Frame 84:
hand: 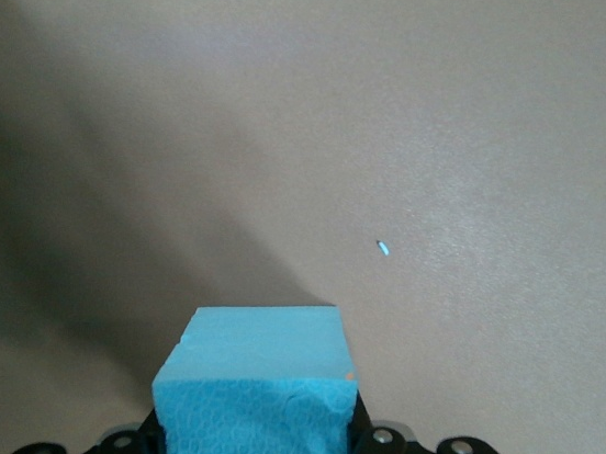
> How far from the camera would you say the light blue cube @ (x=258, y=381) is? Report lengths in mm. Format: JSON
{"result_mm": 118}
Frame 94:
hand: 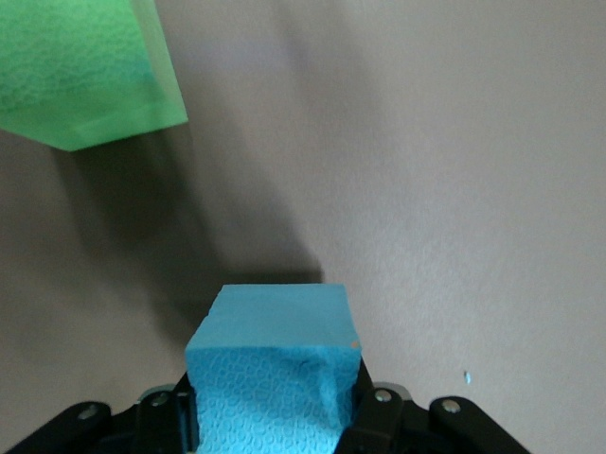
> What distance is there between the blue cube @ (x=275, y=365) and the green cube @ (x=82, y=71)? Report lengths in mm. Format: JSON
{"result_mm": 118}
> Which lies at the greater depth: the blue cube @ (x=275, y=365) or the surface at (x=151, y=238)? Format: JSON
{"result": "surface at (x=151, y=238)"}
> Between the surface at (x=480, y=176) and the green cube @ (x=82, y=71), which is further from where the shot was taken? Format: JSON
{"result": "surface at (x=480, y=176)"}
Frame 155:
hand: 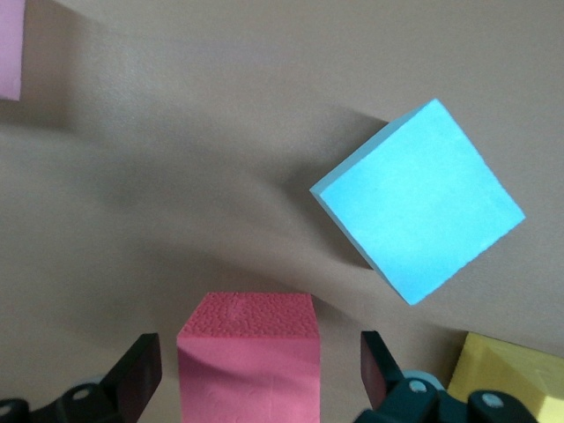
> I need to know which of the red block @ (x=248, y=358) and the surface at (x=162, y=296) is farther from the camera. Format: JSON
{"result": "surface at (x=162, y=296)"}
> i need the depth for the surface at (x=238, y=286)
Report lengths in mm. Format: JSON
{"result_mm": 197}
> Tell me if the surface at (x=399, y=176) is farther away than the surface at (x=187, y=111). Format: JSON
{"result": false}
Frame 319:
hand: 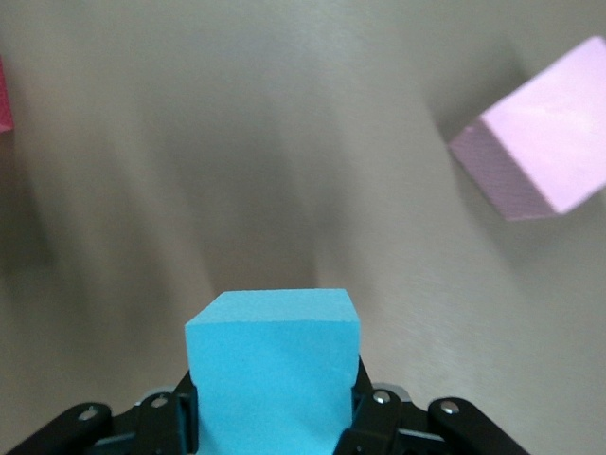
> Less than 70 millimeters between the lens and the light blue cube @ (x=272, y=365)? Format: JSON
{"result": false}
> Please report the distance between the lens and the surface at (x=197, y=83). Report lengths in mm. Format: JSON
{"result_mm": 254}
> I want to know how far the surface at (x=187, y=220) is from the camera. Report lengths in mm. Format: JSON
{"result_mm": 251}
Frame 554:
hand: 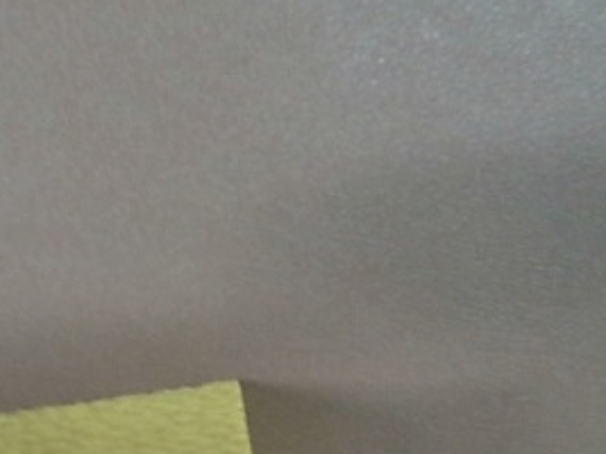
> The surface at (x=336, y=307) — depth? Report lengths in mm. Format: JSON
{"result_mm": 156}
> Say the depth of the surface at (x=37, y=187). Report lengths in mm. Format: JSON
{"result_mm": 149}
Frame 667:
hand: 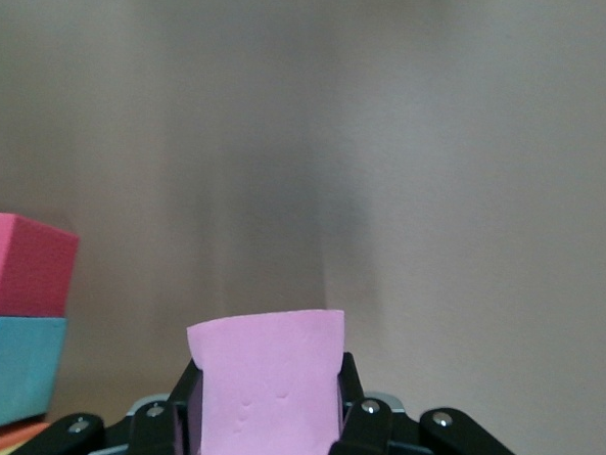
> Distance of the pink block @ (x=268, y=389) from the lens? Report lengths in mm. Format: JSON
{"result_mm": 135}
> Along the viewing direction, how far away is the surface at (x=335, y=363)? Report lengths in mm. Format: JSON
{"result_mm": 140}
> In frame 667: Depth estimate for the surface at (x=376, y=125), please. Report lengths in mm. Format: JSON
{"result_mm": 289}
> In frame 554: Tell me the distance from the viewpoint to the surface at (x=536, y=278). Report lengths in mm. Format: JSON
{"result_mm": 159}
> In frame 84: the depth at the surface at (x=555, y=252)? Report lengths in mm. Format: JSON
{"result_mm": 175}
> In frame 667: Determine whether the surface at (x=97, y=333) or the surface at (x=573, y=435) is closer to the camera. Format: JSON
{"result": "surface at (x=573, y=435)"}
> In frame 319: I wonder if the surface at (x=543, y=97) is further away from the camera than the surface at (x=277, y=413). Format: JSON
{"result": true}
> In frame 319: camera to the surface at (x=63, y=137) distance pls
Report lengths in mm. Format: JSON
{"result_mm": 264}
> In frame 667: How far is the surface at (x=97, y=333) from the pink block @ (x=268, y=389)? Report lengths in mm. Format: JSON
{"result_mm": 188}
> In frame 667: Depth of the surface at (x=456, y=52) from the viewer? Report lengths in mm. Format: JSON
{"result_mm": 298}
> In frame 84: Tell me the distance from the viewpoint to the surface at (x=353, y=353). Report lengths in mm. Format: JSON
{"result_mm": 177}
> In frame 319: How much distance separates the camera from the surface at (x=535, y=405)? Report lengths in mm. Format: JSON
{"result_mm": 222}
